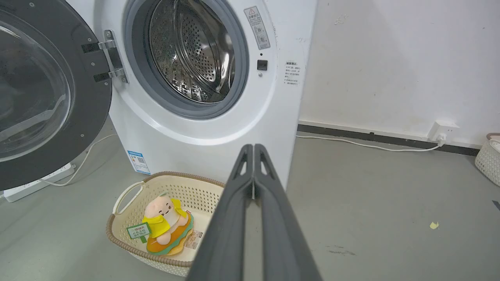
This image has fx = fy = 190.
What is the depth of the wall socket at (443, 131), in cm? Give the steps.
Physical span ≈ 11.4 cm
Edges: (430, 130), (457, 133)
Apparent span = √((457 − 430)² + (133 − 130)²) = 27 px
Distance from the camera = focal length × physical span / apparent span = 190 × 11.4 / 27 = 80.2 cm
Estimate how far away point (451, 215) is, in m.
0.627
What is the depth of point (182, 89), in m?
0.732
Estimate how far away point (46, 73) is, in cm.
39.3
